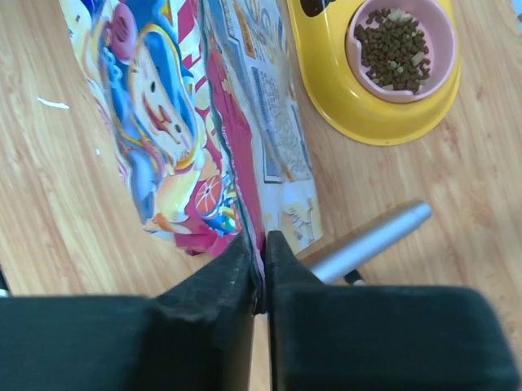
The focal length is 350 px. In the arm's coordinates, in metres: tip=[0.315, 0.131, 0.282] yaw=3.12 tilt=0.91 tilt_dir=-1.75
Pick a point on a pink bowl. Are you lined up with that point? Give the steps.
Pink bowl: at (436, 28)
Spot straight below the gripper: (228, 212)
Gap right in the picture ≈ 0.240 m
Gap up in the picture ≈ 0.215 m
Picture right, in the arm's axes = (cos(yaw), sin(yaw)) = (cos(3.12), sin(3.12)) = (-1.000, 0.022)
Picture up, in the arm's axes = (-sin(yaw), cos(yaw)) = (-0.022, -1.000)
Move = gap right × picture right + gap up × picture up = 0.240 × (-1.000, 0.022) + 0.215 × (-0.022, -1.000) = (-0.245, -0.210) m
New position = tip + move = (0.315, 0.131) + (-0.245, -0.210) = (0.070, -0.079) m
Length of the move = √((-0.245)² + (-0.210)²) = 0.323 m
Lined up (within 0.02 m)? 0.323 ≥ 0.02, so no
